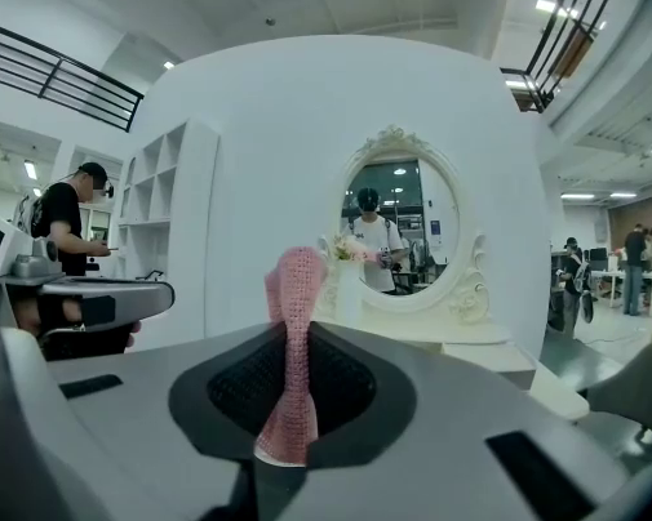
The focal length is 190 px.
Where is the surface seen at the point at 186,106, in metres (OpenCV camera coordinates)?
(-1.225, -1.350, 1.132)

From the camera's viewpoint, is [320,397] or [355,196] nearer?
[320,397]

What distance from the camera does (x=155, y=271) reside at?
122.8 centimetres

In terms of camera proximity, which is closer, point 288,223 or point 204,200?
point 288,223

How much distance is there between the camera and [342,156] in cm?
75.7

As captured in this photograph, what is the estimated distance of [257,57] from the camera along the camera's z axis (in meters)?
0.893

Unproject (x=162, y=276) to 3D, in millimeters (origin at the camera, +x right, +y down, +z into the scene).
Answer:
(-1243, 168, 1206)

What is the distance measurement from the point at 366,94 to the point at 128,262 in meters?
1.899

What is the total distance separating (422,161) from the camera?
0.680 metres

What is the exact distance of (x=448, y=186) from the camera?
65.0cm

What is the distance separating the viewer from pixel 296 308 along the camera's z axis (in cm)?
10.1

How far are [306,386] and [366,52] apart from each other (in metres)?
1.296

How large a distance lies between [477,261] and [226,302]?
1151 mm

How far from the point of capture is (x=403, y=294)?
0.730 metres

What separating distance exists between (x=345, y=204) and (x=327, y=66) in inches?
31.46

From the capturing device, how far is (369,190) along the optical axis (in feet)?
2.502

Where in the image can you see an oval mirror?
(399, 230)

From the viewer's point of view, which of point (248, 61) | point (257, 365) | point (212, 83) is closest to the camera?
point (257, 365)
